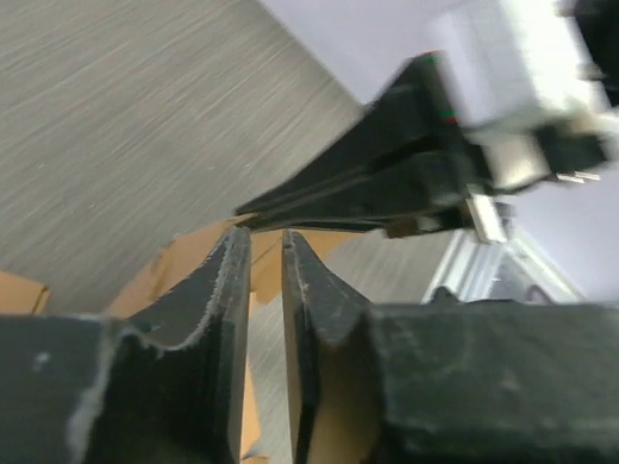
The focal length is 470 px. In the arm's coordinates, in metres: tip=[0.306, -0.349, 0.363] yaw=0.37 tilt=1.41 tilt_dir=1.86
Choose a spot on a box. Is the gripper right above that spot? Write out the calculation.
Box: pixel (182, 256)
Spot straight below the gripper: (102, 370)
Offset right in the picture ≈ -0.004 m
Offset up in the picture ≈ 0.020 m
Picture right, in the arm's axes = (cos(yaw), sin(yaw)) = (cos(0.37), sin(0.37)) = (0.932, 0.362)
Picture up, in the arm's axes = (-sin(yaw), cos(yaw)) = (-0.362, 0.932)
Move = offset right * picture right + offset up * picture up = -0.004 * (0.932, 0.362) + 0.020 * (-0.362, 0.932) = (-0.011, 0.017) m
Goal = tip + move = (0.306, -0.349) + (-0.011, 0.017) = (0.295, -0.332) m
Length of the move = sqrt((-0.011)^2 + 0.017^2) = 0.02025 m
Lined up (within 0.02 m)? 0.02025 >= 0.02, so no
